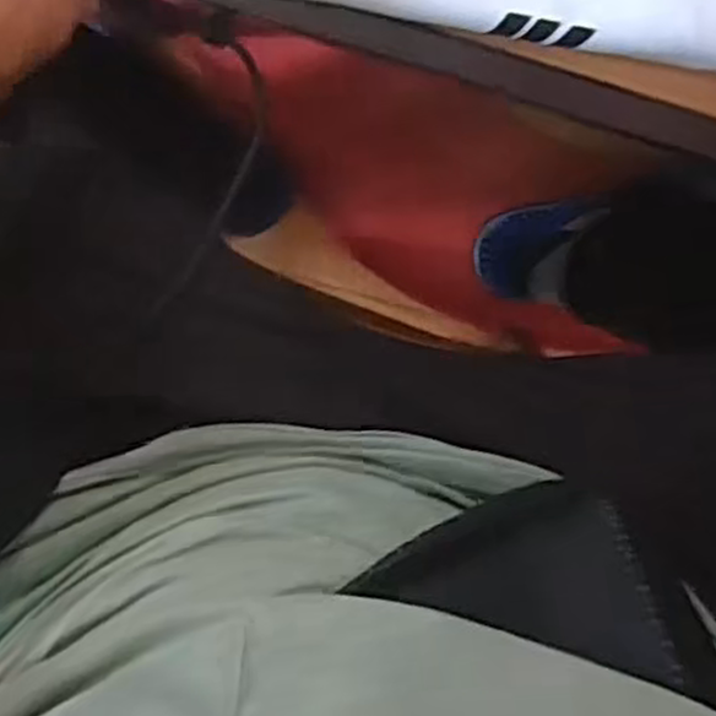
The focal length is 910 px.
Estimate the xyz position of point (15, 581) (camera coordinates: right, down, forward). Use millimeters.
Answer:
(-138, 87, 387)

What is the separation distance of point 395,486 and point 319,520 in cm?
4.3

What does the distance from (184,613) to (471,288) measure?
519mm

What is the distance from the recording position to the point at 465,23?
407 mm

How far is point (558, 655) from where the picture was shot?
31.1 cm

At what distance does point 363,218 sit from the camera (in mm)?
793

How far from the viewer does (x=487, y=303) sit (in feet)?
2.65

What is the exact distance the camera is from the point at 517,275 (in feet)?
2.61

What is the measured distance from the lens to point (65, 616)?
13.95 inches

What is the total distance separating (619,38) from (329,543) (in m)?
0.26

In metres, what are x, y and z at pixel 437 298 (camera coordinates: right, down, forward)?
(0.071, -0.056, 0.815)

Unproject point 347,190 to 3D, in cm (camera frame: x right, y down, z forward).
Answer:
(-0.9, -14.7, 78.0)

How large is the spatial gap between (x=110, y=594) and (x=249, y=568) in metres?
0.06

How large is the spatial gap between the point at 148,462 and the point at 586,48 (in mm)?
276

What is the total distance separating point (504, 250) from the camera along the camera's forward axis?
2.589 ft

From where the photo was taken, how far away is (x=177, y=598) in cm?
34.3

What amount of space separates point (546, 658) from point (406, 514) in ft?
0.29

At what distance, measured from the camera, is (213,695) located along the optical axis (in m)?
0.29
